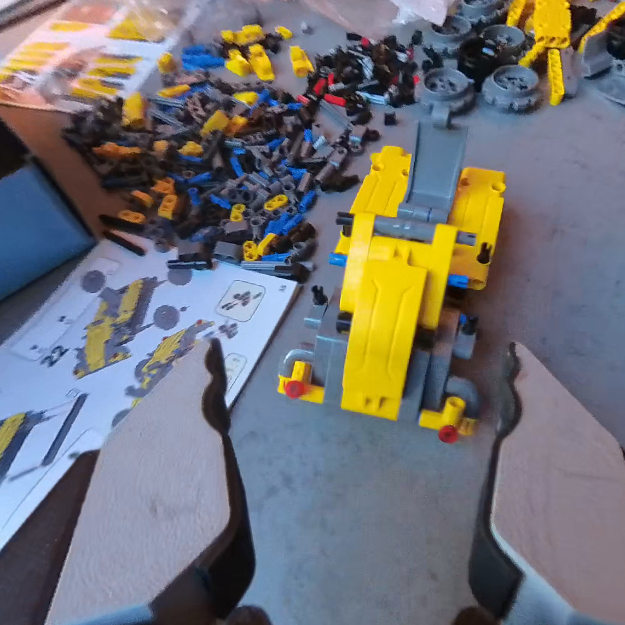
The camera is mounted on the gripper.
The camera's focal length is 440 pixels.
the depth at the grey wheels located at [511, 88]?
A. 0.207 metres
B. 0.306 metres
B

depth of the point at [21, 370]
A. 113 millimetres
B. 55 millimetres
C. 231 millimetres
C

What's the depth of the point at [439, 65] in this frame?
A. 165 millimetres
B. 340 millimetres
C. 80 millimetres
B

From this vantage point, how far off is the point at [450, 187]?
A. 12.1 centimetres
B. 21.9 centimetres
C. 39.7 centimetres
B

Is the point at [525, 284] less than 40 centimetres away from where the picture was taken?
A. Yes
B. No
A

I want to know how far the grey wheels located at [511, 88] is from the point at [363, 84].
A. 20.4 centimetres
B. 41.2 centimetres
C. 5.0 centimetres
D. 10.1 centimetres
D

